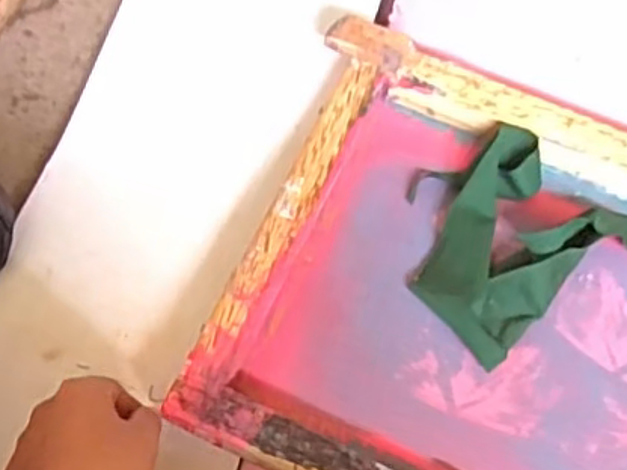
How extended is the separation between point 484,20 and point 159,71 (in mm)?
303

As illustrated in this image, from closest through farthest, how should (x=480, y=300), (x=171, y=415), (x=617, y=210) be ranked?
1. (x=171, y=415)
2. (x=480, y=300)
3. (x=617, y=210)

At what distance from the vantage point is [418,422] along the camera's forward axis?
2.090 feet

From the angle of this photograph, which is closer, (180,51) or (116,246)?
(116,246)

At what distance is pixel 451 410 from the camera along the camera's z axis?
64.1cm

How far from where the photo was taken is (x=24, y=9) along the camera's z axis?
0.758 meters

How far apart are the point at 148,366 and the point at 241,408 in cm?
8.6

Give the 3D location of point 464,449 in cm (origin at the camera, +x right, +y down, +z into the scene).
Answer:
(10.9, 15.7, 63.2)

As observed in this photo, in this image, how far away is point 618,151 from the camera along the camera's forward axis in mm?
707

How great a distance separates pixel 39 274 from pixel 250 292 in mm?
169

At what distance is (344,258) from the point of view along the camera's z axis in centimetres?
68.6

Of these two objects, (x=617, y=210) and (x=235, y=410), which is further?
(x=617, y=210)

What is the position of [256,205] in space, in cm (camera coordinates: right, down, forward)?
(-4.7, -2.4, 69.6)

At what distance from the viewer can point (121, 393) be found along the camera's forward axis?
1.826 ft

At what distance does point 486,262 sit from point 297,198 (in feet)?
0.510

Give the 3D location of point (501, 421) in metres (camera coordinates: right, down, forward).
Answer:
(0.137, 0.137, 0.639)

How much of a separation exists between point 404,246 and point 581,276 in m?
0.140

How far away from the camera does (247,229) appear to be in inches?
27.09

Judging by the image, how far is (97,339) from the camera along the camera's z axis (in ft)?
2.082

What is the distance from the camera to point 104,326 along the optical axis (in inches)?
25.17

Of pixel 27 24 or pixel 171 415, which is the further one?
pixel 27 24

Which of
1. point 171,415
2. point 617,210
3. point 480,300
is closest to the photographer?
point 171,415

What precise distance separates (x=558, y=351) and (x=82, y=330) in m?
0.366
